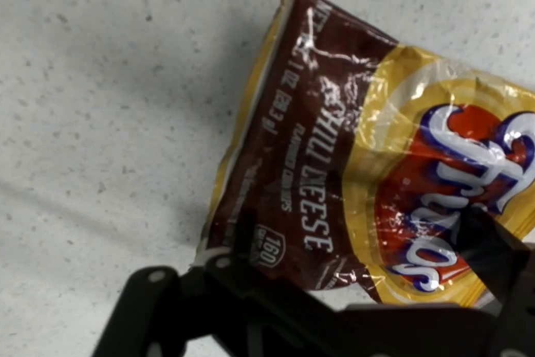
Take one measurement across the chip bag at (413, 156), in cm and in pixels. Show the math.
Actual size ≈ 9.4 cm
Opposite edges: (361, 285), (452, 61)
Size in pixels = √((452 − 361)² + (285 − 61)²) = 242 px
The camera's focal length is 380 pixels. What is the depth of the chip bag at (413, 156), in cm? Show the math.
Distance = focal length × actual size ÷ size in pixels = 380 × 9.4 ÷ 242 = 14.8 cm
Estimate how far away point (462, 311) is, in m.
0.097
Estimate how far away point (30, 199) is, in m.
0.172
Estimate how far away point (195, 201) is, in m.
0.172
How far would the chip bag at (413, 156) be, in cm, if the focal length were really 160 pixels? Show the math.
Distance = focal length × actual size ÷ size in pixels = 160 × 9.4 ÷ 242 = 6.2 cm
